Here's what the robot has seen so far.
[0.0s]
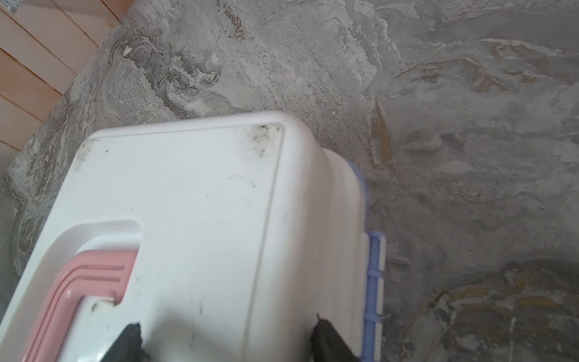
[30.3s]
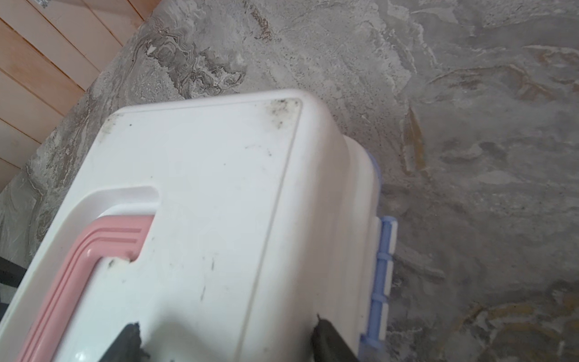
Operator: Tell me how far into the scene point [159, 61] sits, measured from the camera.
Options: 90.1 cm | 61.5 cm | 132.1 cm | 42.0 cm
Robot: 42.0 cm
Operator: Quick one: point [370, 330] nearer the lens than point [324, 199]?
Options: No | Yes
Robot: No
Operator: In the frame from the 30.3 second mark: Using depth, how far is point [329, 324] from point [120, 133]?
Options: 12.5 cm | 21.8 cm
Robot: 12.5 cm
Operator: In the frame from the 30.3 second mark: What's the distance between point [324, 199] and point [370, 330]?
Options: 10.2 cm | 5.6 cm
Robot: 5.6 cm
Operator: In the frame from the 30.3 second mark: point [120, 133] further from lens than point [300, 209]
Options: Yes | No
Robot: Yes
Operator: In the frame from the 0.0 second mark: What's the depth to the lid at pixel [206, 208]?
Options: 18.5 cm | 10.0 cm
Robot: 10.0 cm
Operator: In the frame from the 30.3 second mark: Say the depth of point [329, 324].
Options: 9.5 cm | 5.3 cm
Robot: 9.5 cm
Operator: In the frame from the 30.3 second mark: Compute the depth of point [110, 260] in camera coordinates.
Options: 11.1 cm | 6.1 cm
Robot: 11.1 cm
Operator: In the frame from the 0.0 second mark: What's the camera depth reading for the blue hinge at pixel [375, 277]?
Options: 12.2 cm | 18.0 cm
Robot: 12.2 cm
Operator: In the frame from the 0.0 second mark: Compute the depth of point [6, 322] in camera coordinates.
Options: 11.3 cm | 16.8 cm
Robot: 11.3 cm
